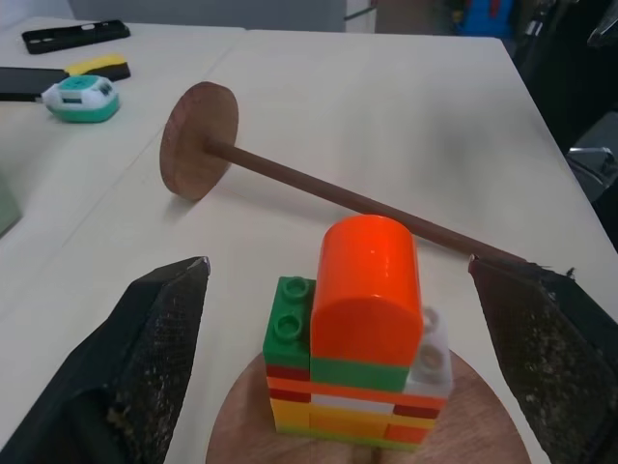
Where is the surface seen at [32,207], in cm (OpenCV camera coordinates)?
(-22.7, -2.2, 31.0)

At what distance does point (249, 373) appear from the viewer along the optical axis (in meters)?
0.19

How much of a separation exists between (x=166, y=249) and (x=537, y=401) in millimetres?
248

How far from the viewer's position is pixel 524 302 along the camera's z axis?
0.08m

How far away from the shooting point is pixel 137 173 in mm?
337

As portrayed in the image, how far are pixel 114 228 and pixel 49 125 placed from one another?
20.6 cm

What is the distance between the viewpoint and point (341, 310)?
0.338 ft

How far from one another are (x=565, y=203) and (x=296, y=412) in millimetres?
272

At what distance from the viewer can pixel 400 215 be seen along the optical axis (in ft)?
0.84

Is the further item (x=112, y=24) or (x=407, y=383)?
(x=112, y=24)

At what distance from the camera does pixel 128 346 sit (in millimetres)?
61

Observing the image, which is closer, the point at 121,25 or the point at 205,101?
the point at 205,101

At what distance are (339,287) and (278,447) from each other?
10.8cm

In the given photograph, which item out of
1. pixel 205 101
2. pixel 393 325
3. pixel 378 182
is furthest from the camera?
pixel 378 182

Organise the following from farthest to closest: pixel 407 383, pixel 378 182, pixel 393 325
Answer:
pixel 378 182 → pixel 407 383 → pixel 393 325

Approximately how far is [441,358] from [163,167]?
21.3cm

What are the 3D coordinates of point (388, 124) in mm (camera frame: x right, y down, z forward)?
(80, -110, 384)

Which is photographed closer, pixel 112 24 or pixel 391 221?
pixel 391 221

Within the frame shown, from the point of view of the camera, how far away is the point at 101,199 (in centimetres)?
31.4

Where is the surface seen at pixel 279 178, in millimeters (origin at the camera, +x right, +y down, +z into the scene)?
(-21, -40, 276)

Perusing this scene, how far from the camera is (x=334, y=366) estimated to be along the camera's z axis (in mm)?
123

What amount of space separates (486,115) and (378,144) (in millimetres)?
136

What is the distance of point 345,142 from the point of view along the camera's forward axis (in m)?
0.36
